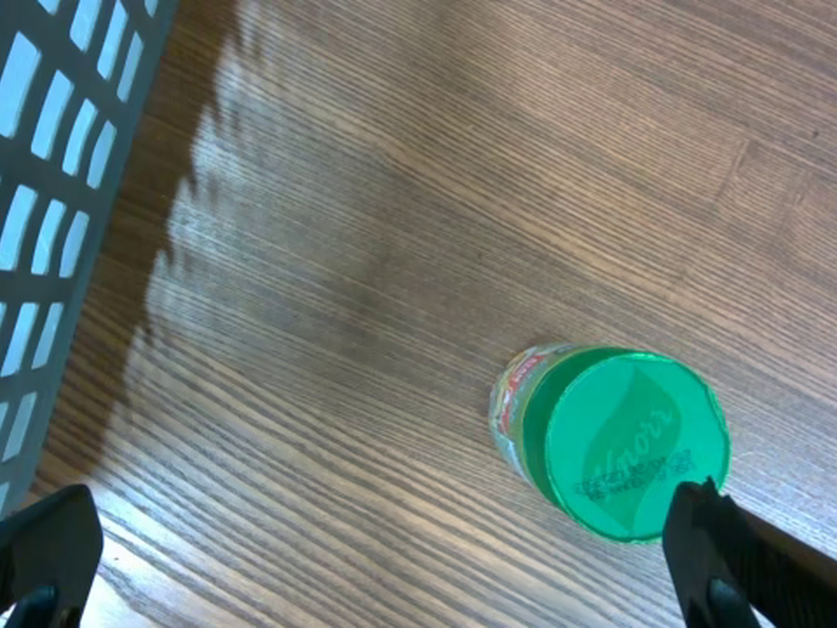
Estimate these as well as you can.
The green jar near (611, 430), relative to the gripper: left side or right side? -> Right
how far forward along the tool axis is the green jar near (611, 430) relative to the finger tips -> 8.4 cm
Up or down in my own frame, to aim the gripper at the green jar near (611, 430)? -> Down
